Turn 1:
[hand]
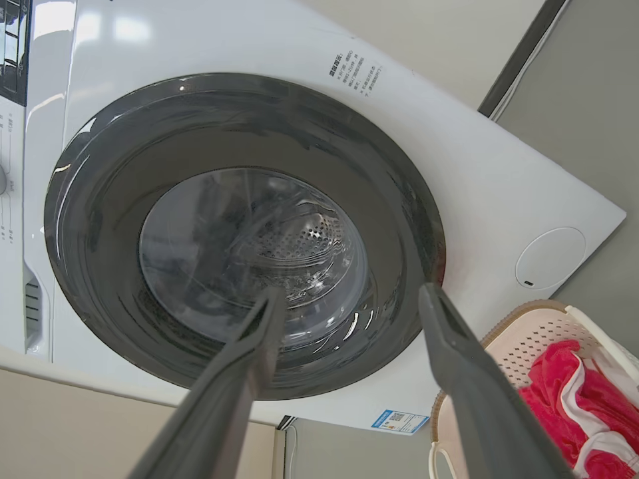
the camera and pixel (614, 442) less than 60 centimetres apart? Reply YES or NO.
YES
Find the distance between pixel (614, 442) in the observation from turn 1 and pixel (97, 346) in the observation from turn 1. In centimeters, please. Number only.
75.1
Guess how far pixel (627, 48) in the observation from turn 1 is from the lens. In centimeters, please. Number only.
63.8
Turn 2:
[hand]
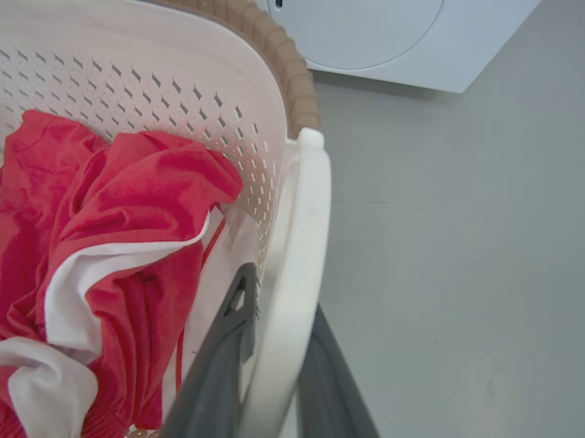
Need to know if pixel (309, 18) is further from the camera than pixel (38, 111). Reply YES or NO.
YES
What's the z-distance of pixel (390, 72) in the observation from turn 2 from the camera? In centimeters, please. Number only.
26.9
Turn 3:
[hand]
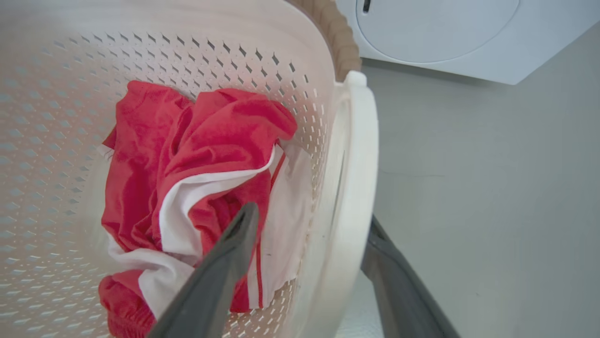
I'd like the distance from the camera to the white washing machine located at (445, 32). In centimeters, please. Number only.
23.6
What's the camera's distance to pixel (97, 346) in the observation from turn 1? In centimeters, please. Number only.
56.6
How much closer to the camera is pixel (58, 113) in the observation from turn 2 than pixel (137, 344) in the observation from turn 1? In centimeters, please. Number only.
32.5
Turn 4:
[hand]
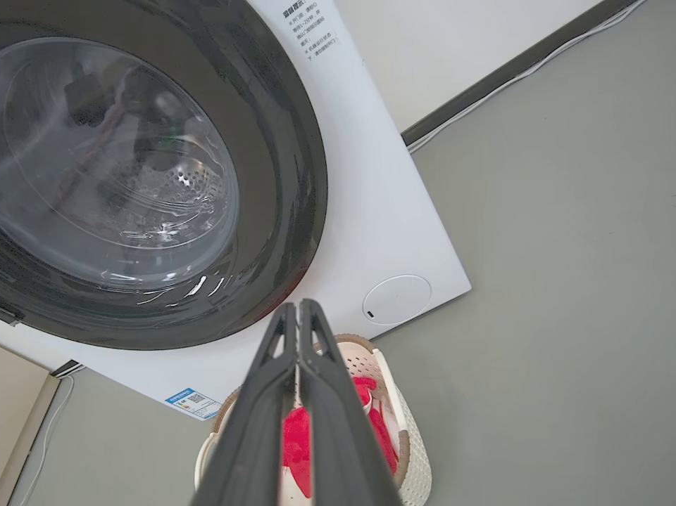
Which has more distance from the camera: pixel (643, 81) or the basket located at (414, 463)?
pixel (643, 81)
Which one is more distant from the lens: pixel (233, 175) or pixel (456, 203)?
pixel (456, 203)
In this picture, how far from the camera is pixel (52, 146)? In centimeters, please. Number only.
38.5
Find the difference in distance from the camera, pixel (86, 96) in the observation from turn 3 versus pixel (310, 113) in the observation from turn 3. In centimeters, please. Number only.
5.8
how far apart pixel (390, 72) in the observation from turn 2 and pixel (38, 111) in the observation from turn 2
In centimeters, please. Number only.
26.9
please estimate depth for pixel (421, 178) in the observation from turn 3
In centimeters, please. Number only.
28.6
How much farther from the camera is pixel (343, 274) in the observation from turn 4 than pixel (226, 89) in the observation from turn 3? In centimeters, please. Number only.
37.3
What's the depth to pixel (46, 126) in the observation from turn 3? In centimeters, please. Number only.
20.8
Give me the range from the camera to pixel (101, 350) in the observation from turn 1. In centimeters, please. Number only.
56.7
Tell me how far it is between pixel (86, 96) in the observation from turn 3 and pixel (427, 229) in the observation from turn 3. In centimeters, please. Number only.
39.5
